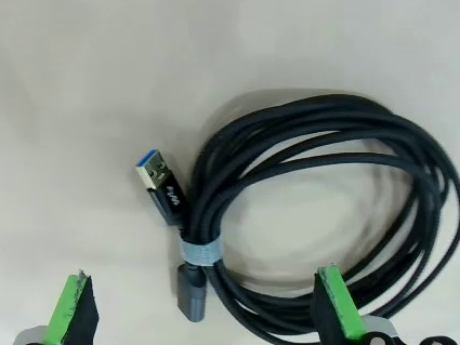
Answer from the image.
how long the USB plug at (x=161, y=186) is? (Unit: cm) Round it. 3 centimetres
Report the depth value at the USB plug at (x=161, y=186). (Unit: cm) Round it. 16 centimetres
